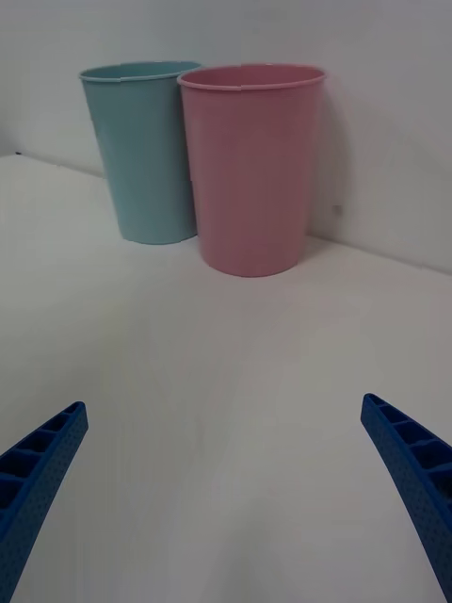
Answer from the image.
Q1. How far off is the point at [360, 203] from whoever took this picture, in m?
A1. 0.498

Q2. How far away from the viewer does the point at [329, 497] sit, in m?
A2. 0.268

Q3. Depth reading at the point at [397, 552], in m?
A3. 0.239

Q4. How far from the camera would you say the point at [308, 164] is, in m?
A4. 0.422

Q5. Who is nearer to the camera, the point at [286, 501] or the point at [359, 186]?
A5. point at [286, 501]

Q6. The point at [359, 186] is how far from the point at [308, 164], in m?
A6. 0.105

